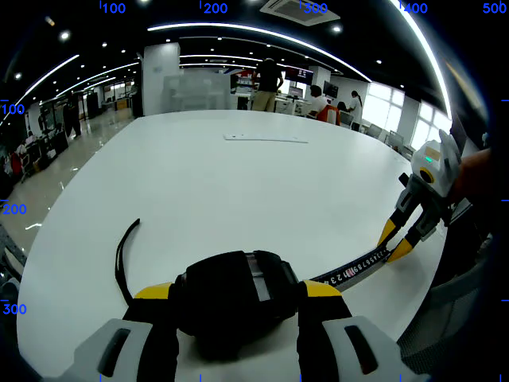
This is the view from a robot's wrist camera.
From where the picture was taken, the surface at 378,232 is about 0.22 meters away.
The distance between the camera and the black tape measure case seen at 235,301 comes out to 0.08 meters.
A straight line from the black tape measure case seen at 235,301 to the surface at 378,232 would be 0.26 meters long.
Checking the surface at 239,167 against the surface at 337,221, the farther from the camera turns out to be the surface at 239,167.
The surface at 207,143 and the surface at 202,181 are 0.19 meters apart.
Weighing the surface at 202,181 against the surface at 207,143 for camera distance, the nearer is the surface at 202,181.
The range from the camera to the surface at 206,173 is 0.31 meters.
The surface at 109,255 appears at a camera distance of 0.15 meters.
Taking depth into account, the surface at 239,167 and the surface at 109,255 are 0.27 meters apart.
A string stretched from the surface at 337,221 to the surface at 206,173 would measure 0.24 meters.
